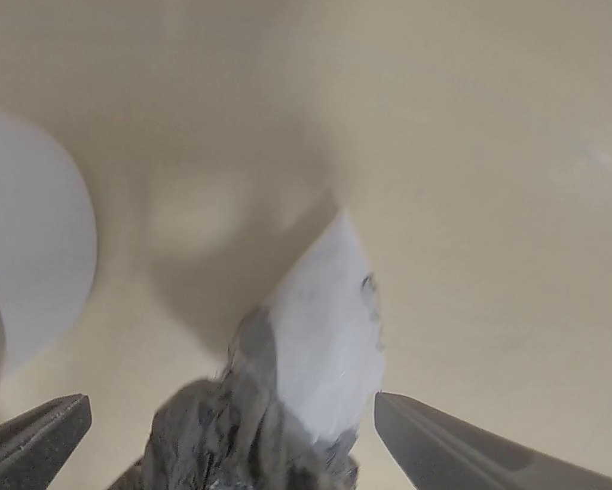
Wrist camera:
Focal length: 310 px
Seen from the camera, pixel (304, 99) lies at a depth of one hundred eighty-seven millimetres.
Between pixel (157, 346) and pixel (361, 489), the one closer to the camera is pixel (157, 346).
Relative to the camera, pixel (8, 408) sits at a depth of one hundred seventy-five millimetres.
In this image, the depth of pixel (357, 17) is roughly one hundred eighty-six millimetres.
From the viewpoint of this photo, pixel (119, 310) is one hundred eighty-five millimetres away.
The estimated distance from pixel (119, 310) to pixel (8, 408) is one hundred seventy-three millimetres.
